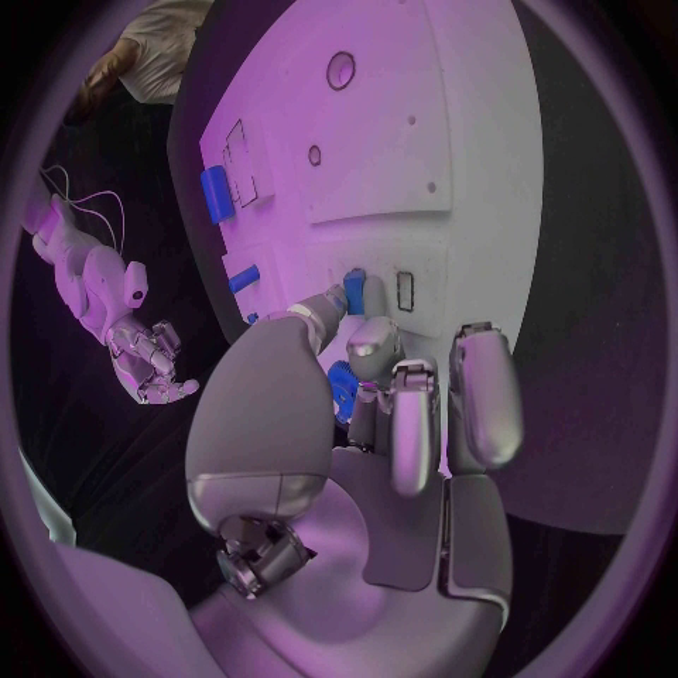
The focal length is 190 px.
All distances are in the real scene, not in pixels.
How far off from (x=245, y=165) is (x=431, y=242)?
178 mm

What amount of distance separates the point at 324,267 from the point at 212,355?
4.176ft

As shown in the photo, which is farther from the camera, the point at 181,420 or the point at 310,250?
the point at 181,420

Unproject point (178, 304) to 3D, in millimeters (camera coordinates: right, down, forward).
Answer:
(-875, -145, 812)

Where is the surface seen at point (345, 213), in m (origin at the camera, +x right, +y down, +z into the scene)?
(0.002, -0.069, 0.124)

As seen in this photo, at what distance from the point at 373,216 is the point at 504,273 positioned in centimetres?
8.7

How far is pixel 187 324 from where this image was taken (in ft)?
2.951

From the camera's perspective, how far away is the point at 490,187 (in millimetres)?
70

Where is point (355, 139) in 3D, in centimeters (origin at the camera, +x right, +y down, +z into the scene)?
(0.8, -9.7, 9.4)

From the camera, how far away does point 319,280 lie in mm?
174

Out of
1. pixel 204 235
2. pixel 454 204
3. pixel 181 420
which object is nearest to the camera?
pixel 454 204

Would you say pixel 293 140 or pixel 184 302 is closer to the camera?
pixel 293 140

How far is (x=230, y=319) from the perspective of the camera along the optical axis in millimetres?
475

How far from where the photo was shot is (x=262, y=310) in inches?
10.69

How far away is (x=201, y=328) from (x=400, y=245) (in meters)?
1.243

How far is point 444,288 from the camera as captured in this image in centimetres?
11.0

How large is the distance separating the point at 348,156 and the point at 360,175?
1.4cm

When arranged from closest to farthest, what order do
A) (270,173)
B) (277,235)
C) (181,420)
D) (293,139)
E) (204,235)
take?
(293,139) → (270,173) → (277,235) → (204,235) → (181,420)

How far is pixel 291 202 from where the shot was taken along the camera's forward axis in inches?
6.20

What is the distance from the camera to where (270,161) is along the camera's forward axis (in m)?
0.148

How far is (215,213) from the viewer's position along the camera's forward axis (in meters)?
0.196

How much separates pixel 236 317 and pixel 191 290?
0.690 meters

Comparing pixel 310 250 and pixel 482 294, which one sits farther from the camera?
pixel 310 250
